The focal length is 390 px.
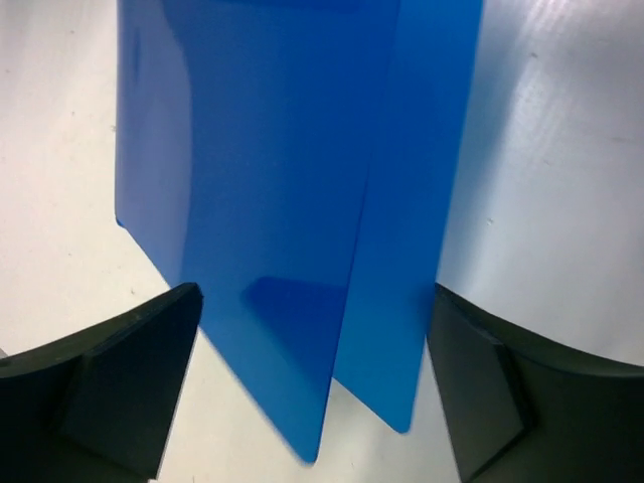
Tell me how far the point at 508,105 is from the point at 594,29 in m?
0.045

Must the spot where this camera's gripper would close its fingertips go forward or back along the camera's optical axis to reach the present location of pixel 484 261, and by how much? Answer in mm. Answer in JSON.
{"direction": "forward", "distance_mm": 60}

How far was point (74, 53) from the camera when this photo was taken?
33.4 cm

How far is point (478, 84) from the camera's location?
0.200 meters

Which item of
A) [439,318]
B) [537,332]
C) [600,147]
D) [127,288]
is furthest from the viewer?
[127,288]

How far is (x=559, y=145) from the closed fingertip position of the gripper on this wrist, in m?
0.142

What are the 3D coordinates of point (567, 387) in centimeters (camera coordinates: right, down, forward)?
(3.7, 2.2, 6.0)

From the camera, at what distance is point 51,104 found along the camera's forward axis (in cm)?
35.5

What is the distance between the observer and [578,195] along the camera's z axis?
187 millimetres

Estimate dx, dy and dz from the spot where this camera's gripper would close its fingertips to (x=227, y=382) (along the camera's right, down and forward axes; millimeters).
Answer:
(-69, 89, 153)

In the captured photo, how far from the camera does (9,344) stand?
439 mm

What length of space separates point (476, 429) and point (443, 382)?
2.7 centimetres

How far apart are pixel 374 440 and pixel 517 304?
12.6 centimetres

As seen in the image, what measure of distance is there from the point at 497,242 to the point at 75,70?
14.34 inches

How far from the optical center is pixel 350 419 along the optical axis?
0.845ft

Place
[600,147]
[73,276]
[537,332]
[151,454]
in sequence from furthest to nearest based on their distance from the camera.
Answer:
[73,276], [537,332], [600,147], [151,454]

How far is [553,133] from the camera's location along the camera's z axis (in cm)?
18.8

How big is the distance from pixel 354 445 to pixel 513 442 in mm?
204

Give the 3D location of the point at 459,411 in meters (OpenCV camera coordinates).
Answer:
(0.038, 0.046, 0.110)

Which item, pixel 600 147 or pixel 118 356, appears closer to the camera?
pixel 118 356

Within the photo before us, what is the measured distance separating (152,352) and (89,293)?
309mm

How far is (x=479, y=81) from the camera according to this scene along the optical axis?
0.654 feet

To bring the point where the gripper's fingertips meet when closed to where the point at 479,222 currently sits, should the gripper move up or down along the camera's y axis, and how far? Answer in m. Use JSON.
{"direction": "up", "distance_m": 0.029}

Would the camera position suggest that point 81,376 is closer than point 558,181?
Yes

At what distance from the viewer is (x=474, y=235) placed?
211mm

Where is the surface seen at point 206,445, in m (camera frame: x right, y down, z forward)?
(-0.097, 0.163, 0.321)

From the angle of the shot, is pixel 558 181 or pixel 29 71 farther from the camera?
pixel 29 71
